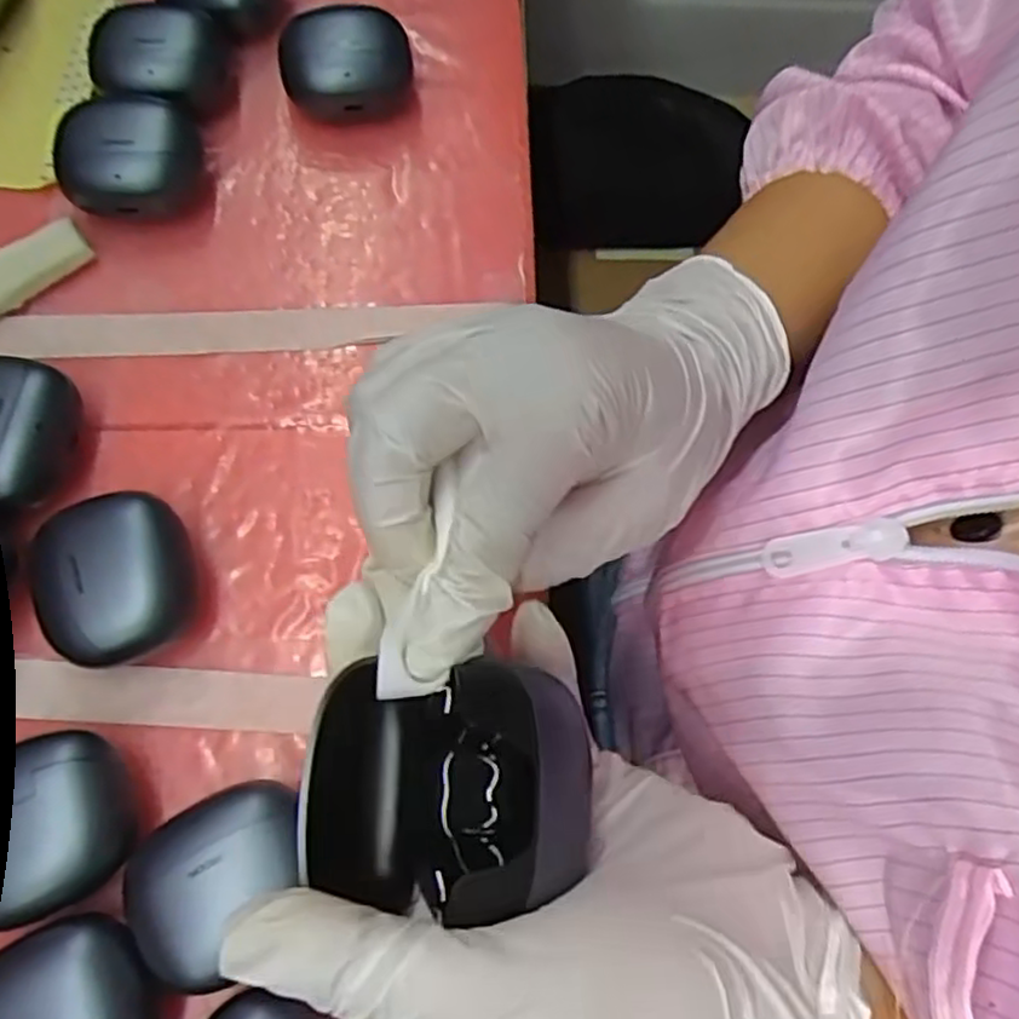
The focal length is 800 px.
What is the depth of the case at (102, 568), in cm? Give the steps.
Endpoints: (112, 493), (112, 666)
Actual size ≈ 5.8 cm
Size in pixels = 666 - 493 = 173 px
Distance from the camera = focal length × actual size / size in pixels = 800 × 5.8 / 173 = 26.8 cm
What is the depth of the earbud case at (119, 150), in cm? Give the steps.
Endpoints: (53, 157), (203, 157)
Actual size ≈ 6.2 cm
Size in pixels = 203 - 53 = 150 px
Distance from the camera = focal length × actual size / size in pixels = 800 × 6.2 / 150 = 33.1 cm
